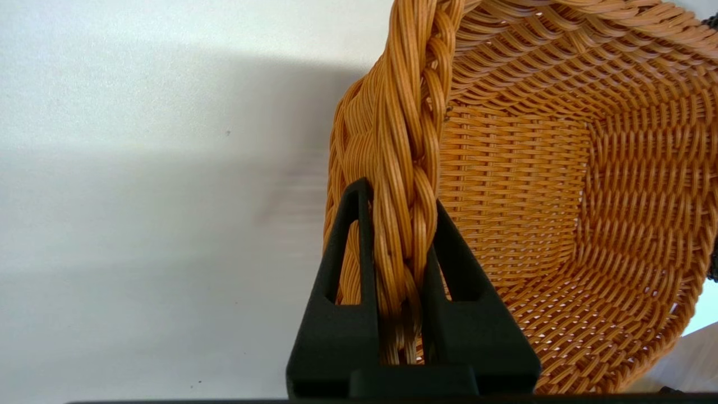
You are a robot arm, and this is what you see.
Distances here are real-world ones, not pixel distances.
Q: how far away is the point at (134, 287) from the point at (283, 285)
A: 7.6 cm.
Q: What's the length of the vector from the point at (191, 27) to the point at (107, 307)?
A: 14.0 cm.
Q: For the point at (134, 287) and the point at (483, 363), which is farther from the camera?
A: The point at (134, 287).
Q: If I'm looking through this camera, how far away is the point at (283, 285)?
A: 21.5 cm.
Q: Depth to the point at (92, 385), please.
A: 17.6 cm.
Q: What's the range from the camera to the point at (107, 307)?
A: 17.3 cm.
